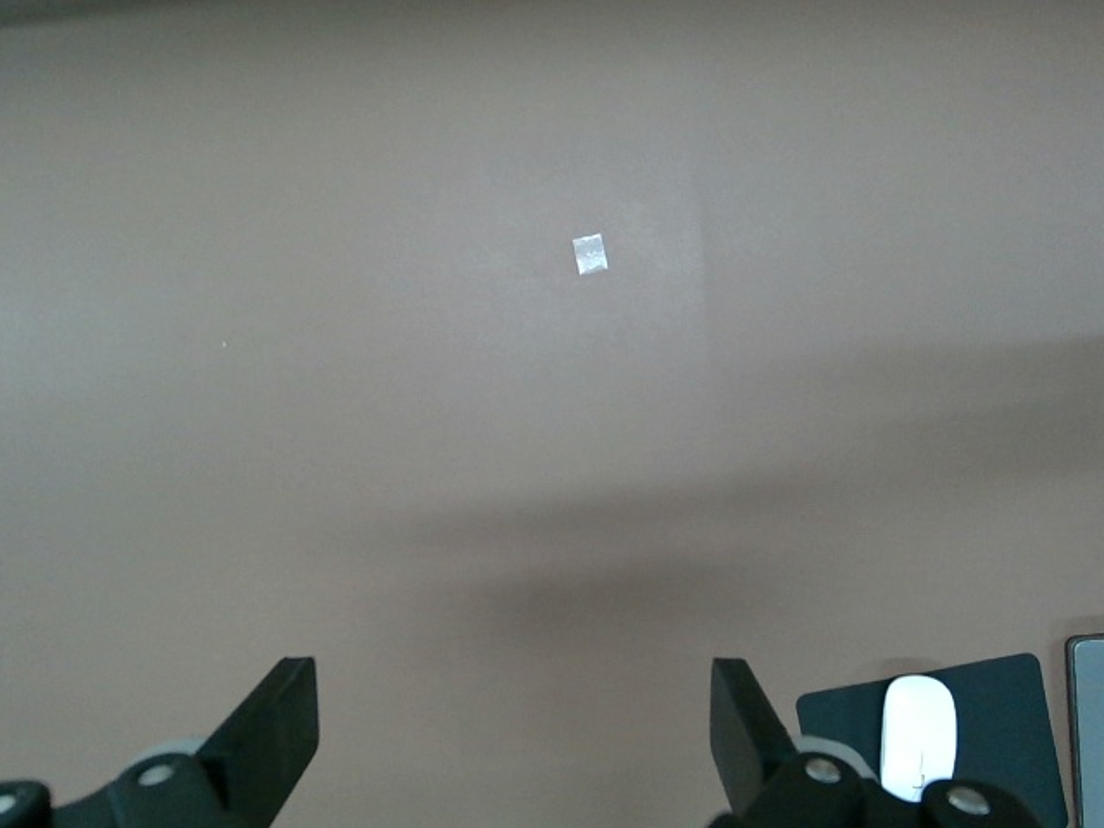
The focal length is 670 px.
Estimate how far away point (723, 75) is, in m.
0.54
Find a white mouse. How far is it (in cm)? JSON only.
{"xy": [918, 720], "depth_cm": 55.1}
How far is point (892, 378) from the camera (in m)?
0.55
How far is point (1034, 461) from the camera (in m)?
0.55
